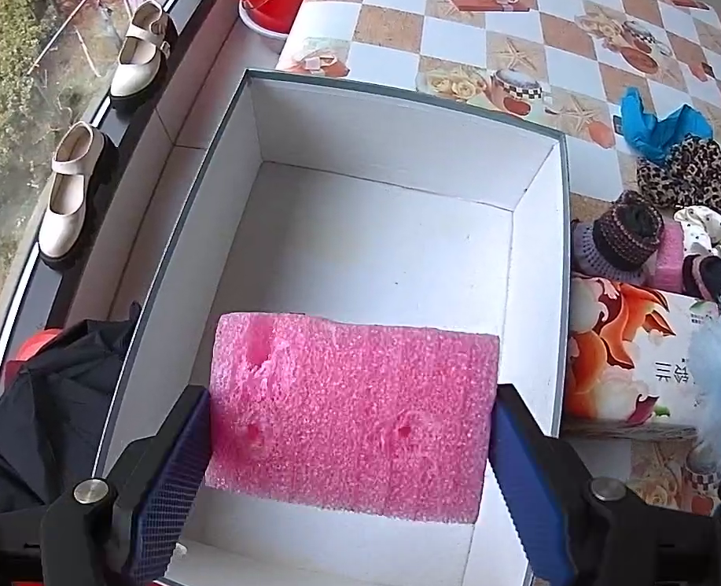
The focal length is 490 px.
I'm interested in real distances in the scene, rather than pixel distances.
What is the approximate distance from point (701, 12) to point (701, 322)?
567 mm

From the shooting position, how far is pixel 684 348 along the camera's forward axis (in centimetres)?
26.3

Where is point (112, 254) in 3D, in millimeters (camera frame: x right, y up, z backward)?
(-471, 70, -833)

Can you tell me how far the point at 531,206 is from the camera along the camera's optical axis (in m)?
0.314

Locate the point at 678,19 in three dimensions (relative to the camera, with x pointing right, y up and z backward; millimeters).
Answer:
(454, 378, -491)

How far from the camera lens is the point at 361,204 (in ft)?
1.155

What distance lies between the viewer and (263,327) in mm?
115

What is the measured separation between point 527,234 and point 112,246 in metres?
0.778

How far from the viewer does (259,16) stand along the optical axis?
97.9cm

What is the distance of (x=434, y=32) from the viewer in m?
0.430

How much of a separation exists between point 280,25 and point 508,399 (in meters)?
1.115

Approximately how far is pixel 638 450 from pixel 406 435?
29.0 centimetres

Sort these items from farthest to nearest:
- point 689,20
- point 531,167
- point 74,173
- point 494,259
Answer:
point 74,173
point 689,20
point 494,259
point 531,167

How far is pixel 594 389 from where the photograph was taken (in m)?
0.251

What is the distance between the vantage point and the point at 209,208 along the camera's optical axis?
27.0 centimetres

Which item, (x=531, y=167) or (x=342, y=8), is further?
(x=342, y=8)

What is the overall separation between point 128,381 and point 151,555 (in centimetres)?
15.3

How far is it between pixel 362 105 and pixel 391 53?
17.2 centimetres

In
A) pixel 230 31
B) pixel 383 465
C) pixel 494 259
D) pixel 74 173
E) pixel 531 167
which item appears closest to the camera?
pixel 383 465

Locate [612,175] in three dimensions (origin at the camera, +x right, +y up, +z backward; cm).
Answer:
(22.9, 10.4, -38.7)

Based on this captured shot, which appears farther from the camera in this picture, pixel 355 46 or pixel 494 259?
pixel 355 46

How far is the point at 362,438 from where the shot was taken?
10.9 cm

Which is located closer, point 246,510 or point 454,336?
point 454,336
